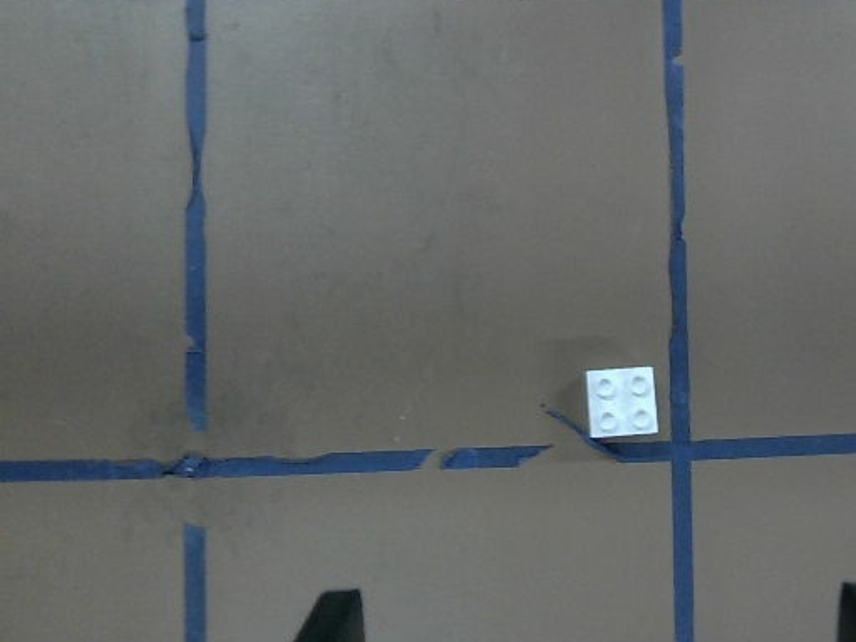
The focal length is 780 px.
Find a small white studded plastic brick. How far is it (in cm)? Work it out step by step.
Position in the image: (620, 393)
Opposite edges: (588, 405), (655, 399)
Size in pixels = sqrt((655 - 588)**2 + (405 - 399)**2) = 67 px
Actual size ~ 3.1 cm
Depth = focal length * actual size / size in pixels = 780 * 3.1 / 67 = 36.1 cm
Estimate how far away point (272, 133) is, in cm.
38.4
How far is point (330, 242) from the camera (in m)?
0.383
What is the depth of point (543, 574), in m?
0.382
